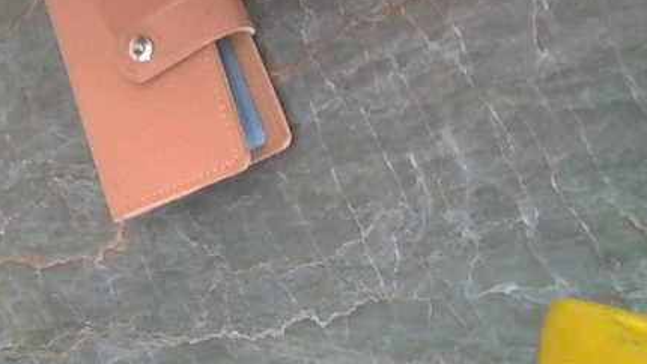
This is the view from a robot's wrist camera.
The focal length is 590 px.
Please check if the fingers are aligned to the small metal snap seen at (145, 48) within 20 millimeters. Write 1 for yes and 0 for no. 0
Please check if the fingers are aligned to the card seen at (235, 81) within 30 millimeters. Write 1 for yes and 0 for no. 1
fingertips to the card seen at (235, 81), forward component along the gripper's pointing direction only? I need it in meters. 0.121 meters
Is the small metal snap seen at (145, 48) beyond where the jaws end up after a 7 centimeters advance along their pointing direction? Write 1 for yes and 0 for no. 1
